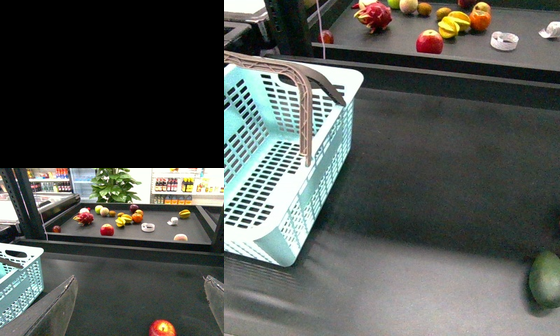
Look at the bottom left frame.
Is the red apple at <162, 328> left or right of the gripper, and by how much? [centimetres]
Right 10.3 centimetres
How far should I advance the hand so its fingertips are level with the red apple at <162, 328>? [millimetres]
193 millimetres
